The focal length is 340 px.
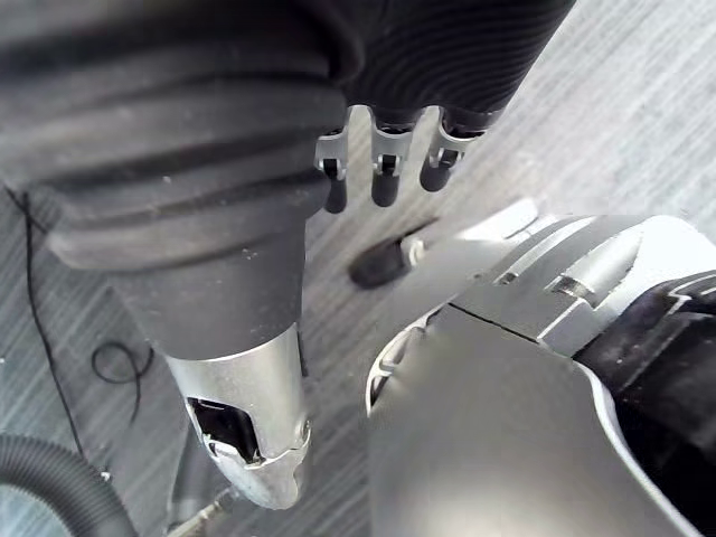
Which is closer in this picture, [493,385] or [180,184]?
[180,184]

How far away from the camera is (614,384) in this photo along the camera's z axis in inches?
3.57

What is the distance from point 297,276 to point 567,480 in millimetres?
72

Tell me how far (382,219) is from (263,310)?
1.707ft

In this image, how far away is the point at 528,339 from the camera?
0.114 metres

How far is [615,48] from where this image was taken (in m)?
0.497

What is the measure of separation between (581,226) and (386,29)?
0.114 meters

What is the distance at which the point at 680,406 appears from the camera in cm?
7.0

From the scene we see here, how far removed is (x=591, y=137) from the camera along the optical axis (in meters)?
0.514

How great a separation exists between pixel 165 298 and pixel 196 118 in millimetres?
28

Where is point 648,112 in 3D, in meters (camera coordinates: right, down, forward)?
(0.452, -0.258, 0.501)

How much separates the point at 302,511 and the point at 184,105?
759 mm

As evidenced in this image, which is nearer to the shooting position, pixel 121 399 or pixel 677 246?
pixel 677 246

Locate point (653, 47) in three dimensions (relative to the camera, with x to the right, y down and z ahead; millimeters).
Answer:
(458, -354, 491)

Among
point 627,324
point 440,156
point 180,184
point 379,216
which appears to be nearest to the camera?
point 180,184

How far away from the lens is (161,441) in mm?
667

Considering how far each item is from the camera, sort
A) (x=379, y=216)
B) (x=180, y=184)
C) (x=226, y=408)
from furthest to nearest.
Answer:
(x=379, y=216) → (x=226, y=408) → (x=180, y=184)

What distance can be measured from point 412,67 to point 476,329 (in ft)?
0.313

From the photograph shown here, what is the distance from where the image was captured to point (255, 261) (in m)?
0.055

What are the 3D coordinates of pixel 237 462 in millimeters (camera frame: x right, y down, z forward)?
(-29, 48, 89)

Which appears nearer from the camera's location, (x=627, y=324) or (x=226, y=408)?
(x=226, y=408)

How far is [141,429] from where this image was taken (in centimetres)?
67.0

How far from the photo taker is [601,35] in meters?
0.498
